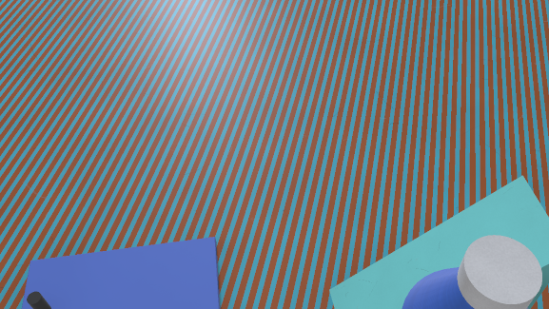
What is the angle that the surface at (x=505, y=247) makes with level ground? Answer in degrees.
0 degrees.
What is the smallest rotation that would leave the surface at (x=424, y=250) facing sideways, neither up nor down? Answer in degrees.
50 degrees.
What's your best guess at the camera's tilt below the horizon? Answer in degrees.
51 degrees.
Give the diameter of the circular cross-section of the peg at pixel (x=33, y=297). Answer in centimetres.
0.9 cm.
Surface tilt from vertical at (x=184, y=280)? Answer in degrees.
90 degrees.
